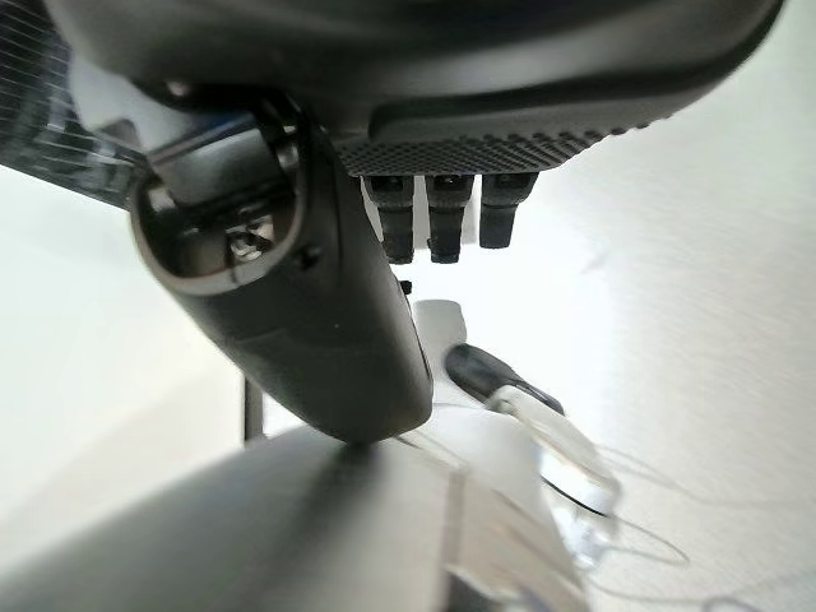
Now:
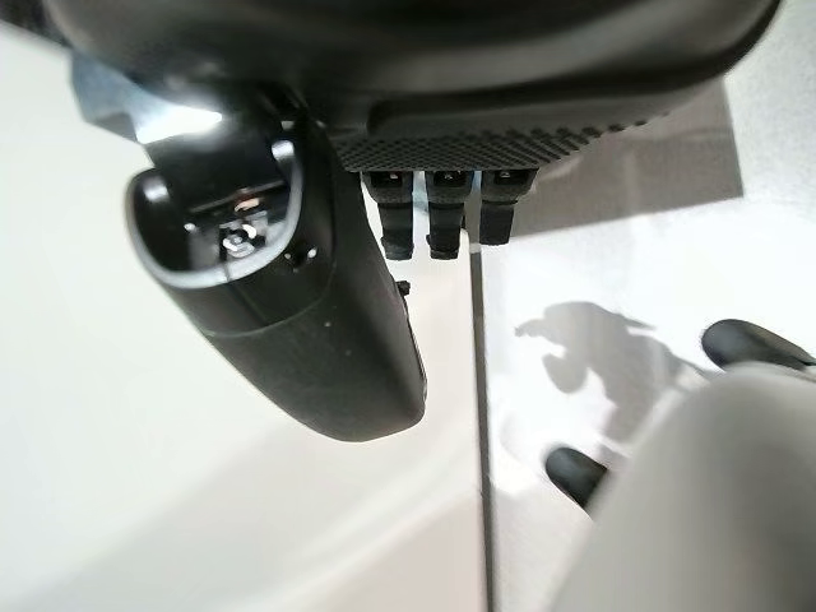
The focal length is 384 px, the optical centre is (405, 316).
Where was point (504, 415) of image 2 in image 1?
hidden
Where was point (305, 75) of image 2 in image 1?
on the gripper
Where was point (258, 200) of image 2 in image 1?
moved
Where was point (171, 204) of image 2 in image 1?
on the gripper
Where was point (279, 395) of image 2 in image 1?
on the gripper
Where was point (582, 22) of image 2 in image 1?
on the gripper
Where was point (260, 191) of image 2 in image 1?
on the gripper
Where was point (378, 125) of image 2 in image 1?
on the gripper
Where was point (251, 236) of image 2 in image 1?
moved
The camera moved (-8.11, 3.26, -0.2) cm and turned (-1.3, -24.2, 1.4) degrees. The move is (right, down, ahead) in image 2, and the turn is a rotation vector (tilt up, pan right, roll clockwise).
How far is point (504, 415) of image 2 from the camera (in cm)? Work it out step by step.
Match in image 1: hidden, so can't triangulate
Estimated depth ≈ 78.1 cm
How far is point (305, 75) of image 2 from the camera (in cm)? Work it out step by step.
Match in image 1: it moves with the camera, so can't triangulate
Estimated depth ≈ 4.6 cm
